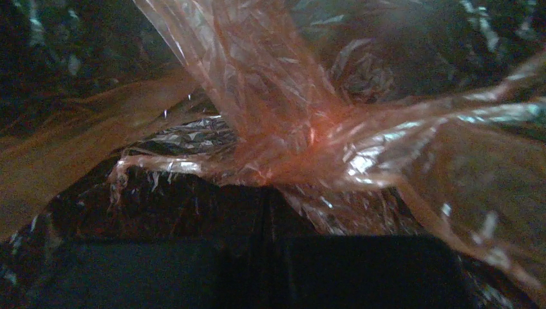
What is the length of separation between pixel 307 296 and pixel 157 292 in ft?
0.054

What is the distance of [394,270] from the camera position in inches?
1.25

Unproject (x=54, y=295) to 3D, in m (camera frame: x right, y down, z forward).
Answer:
(-0.023, 0.015, 0.030)

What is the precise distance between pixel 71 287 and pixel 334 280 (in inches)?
1.15

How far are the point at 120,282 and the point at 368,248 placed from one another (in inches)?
1.14

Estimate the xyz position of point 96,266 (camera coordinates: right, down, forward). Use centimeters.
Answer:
(-2.0, 1.3, 3.2)

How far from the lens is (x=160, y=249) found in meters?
0.033

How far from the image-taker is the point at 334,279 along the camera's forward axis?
31mm

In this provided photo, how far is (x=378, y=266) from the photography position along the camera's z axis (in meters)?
0.032

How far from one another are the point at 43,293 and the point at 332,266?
32 mm

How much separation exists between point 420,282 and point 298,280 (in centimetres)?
1.4

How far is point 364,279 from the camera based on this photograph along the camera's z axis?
3.1 cm

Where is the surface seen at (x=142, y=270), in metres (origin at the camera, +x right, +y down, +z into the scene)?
(-0.015, 0.013, 0.032)

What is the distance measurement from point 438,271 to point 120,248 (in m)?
0.037

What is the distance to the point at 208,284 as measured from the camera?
0.037 m

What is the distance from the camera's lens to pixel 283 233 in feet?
0.274

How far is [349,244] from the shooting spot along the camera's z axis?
1.34 inches

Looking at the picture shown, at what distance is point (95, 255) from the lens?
0.033m
